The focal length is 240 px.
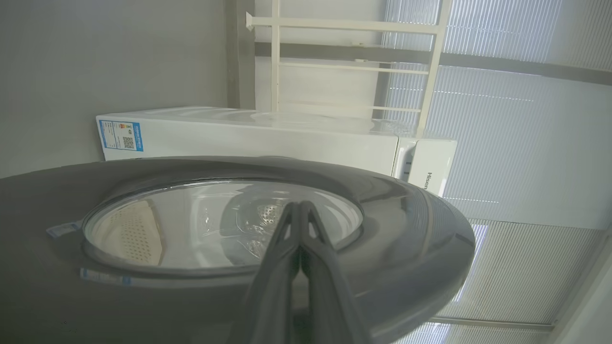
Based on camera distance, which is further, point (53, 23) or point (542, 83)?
point (542, 83)

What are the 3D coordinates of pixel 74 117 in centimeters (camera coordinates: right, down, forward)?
(-46.4, -9.6, 45.1)

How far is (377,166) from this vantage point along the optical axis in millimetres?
464

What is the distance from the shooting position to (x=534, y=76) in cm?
106.0

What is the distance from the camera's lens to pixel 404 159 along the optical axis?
1.494 ft

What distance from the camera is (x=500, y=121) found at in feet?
3.750

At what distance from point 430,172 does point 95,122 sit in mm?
716

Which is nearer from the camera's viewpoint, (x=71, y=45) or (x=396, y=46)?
(x=71, y=45)

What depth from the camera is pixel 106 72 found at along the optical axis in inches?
19.92

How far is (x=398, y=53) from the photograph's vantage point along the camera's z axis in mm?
1086

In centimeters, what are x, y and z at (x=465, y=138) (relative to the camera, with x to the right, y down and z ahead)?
(82.8, -13.9, 118.7)

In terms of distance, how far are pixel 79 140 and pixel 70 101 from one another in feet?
0.261

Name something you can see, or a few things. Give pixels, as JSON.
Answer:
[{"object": "door", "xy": [406, 230]}, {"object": "machine", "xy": [248, 138]}, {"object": "white rack", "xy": [354, 62]}]

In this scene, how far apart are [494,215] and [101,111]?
69.83 inches

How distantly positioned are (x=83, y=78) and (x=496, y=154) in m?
1.632

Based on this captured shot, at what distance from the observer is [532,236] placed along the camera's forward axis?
1.309 meters

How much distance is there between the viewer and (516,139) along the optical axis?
45.68 inches
